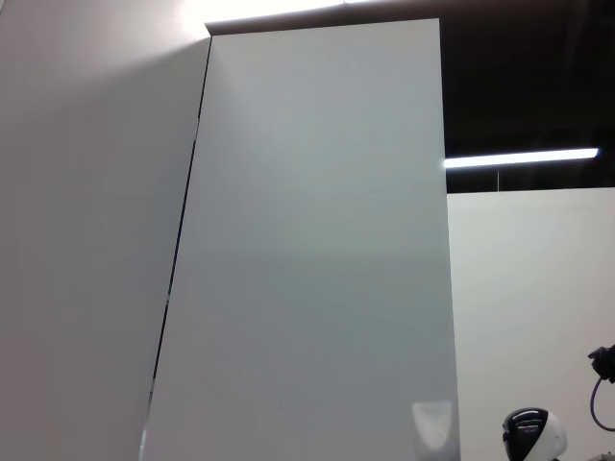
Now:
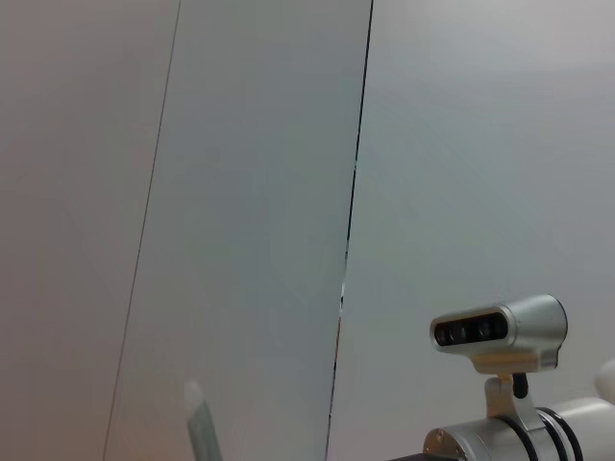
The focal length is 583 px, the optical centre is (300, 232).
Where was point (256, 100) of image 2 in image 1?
[37, 273]
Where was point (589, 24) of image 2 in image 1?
[395, 216]
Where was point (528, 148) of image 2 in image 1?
[342, 334]
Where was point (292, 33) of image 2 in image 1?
[94, 197]
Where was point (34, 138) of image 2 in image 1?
out of view
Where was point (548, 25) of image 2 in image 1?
[358, 213]
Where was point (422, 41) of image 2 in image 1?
[239, 214]
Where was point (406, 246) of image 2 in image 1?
[213, 441]
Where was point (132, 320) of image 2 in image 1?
out of view
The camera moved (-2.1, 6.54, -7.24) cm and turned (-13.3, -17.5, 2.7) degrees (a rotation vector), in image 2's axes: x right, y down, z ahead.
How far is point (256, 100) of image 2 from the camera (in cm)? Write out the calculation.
Same point in image 1: (37, 273)
Lens distortion: small
Corrected for the turn = (37, 273) rotated by (13.3, 17.5, -2.7) degrees = (229, 145)
Disparity in y = 145 - 100 = 45 px
Pixels from centre = 145 - 232 = -87 px
Depth = (focal length * move down - pixels from centre * move ahead) / disparity = (583 * 6.54 - (-87) * (-7.24)) / 45 = (3812.82 - 629.88) / 45 = 3182.94 / 45 = 70.7 cm
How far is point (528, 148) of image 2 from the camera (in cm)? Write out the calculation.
Same point in image 1: (342, 334)
Lens distortion: small
Corrected for the turn = (342, 334) rotated by (13.3, 17.5, -2.7) degrees = (532, 192)
Disparity in y = 192 - 148 = 44 px
Pixels from centre = 192 - 232 = -40 px
Depth = (focal length * move down - pixels from centre * move ahead) / disparity = (583 * 6.54 - (-40) * (-7.24)) / 44 = (3812.82 - 289.6) / 44 = 3523.22 / 44 = 80.1 cm
